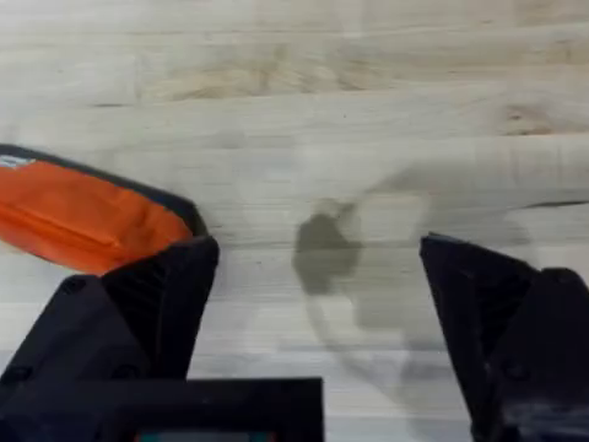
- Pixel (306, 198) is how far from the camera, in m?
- Looks like 0.39 meters.
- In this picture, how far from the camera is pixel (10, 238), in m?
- Depth: 0.37 meters.
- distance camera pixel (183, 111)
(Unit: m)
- Estimated at 0.41 meters.
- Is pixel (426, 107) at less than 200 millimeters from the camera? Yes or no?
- No.
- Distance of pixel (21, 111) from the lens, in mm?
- 438 millimeters, roughly.
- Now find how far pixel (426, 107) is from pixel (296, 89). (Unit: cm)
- 11 centimeters
